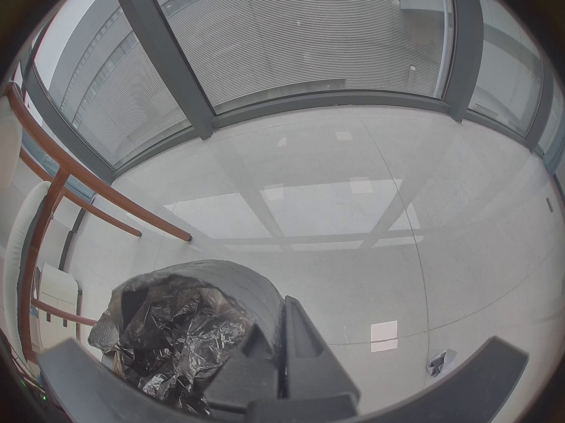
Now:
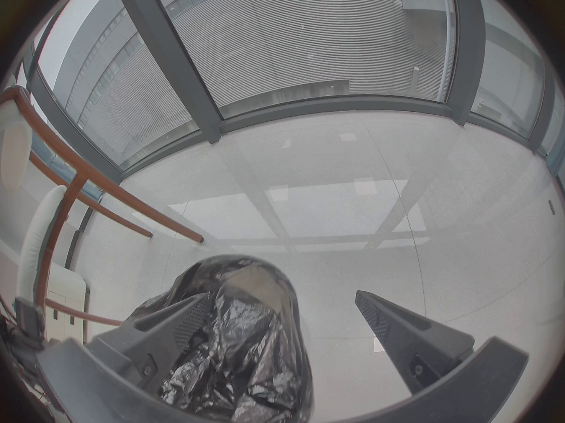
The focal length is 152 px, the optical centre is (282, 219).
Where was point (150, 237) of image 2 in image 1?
[139, 236]
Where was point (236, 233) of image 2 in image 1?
[229, 232]
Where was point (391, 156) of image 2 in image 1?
[388, 153]
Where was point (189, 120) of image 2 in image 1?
[183, 118]
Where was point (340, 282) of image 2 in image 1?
[336, 282]
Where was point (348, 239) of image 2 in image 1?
[345, 237]
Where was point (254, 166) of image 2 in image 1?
[247, 163]
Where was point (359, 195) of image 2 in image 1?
[355, 192]
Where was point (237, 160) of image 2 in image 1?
[230, 157]
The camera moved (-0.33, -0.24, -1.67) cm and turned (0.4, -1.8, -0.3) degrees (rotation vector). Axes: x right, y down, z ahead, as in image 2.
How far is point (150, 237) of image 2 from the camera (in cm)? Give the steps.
Match in image 1: (139, 236)
Lens distortion: too large to triangulate
Estimated depth ≈ 57.6 cm
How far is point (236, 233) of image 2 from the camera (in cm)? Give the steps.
Match in image 1: (229, 232)
Lens distortion: small
Corrected for the turn = (229, 232) rotated by (-0.4, 1.8, 0.3) degrees = (234, 233)
Disparity in x = 234 - 236 = -2 px, too small to triangulate
Estimated depth ≈ 46.1 cm
